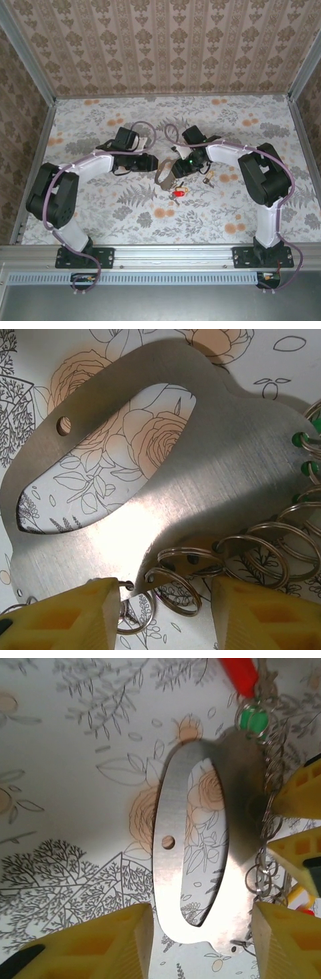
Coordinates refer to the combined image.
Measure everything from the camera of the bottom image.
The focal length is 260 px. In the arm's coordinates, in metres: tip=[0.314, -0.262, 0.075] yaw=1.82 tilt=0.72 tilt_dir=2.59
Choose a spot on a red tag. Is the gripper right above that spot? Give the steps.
Red tag: at (239, 675)
Spot straight below the gripper: (145, 884)
Error right in the picture: about 0.061 m
Error up in the picture: about 0.131 m
Picture right, in the arm's axes = (cos(yaw), sin(yaw)) = (cos(1.82), sin(1.82)) = (-0.247, 0.969)
Picture up, in the arm's axes = (-sin(yaw), cos(yaw)) = (-0.969, -0.247)
Move = error right * picture right + error up * picture up = 0.061 * (-0.247, 0.969) + 0.131 * (-0.969, -0.247) = (-0.142, 0.027) m
Target = tip + move = (0.314, -0.262) + (-0.142, 0.027) = (0.172, -0.235) m
Distance to move = sqrt((-0.142)^2 + 0.027^2) = 0.145 m
Lined up (within 0.02 m)? 0.145 >= 0.02, so no
